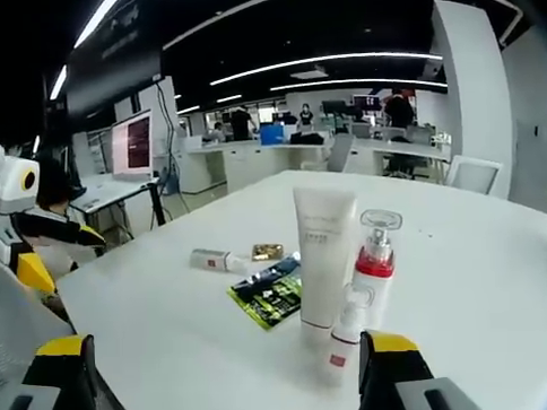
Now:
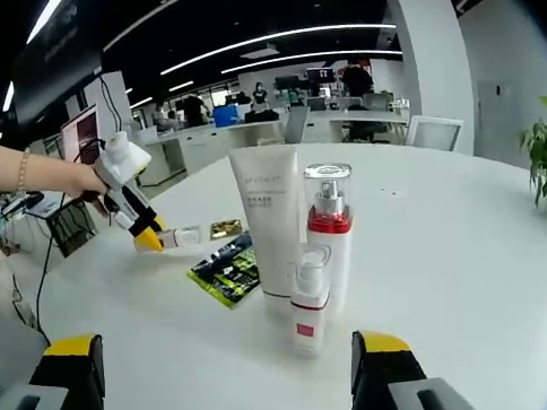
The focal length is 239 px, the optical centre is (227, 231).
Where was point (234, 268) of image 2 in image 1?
[274, 292]
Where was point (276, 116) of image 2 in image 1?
[321, 141]
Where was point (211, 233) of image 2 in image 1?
[253, 254]
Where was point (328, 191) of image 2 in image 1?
[379, 238]
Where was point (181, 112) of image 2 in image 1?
[228, 124]
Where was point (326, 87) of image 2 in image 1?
[371, 115]
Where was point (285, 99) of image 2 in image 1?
[330, 123]
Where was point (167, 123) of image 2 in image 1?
[213, 134]
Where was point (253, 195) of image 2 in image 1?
[310, 232]
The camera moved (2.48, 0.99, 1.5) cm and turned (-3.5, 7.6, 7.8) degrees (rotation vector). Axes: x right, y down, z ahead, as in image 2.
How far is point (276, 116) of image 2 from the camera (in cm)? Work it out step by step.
Same point in image 1: (321, 141)
Lens distortion: too large to triangulate
Depth ≈ 240.9 cm
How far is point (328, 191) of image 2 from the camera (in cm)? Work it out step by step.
Same point in image 1: (379, 238)
Lens distortion: too large to triangulate
Depth ≈ 17.5 cm
